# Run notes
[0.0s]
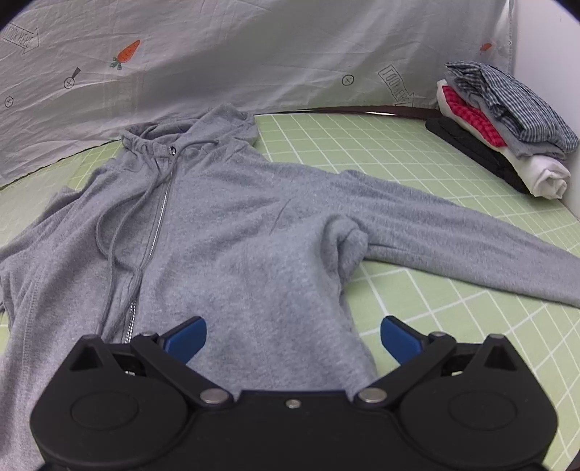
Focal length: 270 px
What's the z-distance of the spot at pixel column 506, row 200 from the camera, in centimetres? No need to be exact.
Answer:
34 cm
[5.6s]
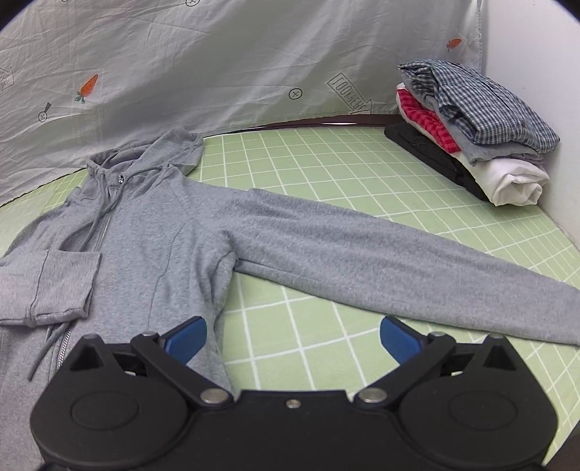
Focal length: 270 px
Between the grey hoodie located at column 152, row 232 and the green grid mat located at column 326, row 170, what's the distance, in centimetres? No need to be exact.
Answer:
27 cm
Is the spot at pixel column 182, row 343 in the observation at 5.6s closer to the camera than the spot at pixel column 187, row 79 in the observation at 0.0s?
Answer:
yep
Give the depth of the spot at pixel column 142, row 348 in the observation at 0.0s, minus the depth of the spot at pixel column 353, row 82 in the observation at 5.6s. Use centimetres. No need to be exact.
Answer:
-40 cm
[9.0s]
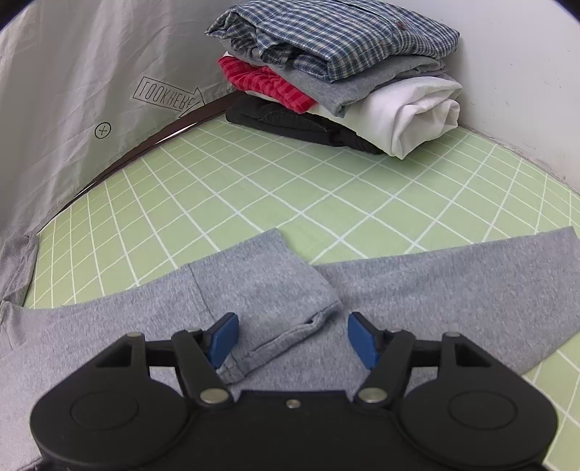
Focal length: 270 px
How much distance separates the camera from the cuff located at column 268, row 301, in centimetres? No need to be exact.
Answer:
16 cm
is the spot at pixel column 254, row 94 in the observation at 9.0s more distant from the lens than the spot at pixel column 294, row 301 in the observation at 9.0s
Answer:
yep
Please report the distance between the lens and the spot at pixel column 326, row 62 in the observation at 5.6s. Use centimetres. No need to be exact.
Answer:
44 cm
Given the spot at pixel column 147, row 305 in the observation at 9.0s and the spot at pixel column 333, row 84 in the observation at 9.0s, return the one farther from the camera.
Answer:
the spot at pixel column 333, row 84 in the observation at 9.0s
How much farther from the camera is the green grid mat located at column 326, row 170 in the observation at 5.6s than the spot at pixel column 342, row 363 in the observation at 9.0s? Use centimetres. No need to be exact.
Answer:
26 cm
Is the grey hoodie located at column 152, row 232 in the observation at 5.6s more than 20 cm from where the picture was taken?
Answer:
yep
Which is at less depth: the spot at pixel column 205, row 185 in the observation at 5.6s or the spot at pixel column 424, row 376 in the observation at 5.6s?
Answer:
the spot at pixel column 424, row 376 in the observation at 5.6s
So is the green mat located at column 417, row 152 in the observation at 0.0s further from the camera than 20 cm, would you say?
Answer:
yep
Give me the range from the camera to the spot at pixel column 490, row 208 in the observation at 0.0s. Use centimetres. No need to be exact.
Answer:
31 cm
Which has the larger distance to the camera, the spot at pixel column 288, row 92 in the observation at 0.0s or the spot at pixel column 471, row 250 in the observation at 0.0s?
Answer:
the spot at pixel column 288, row 92 in the observation at 0.0s
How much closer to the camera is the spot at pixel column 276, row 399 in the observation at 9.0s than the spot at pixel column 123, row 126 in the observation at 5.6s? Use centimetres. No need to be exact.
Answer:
39 cm
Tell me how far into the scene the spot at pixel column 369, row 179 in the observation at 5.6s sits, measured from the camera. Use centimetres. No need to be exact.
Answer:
40 cm
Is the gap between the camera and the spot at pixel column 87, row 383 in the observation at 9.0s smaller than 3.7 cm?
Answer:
nope
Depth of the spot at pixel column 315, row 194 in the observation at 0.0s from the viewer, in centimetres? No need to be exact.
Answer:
27 cm
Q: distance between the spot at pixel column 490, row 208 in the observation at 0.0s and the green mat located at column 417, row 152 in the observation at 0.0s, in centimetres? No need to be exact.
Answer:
17 cm
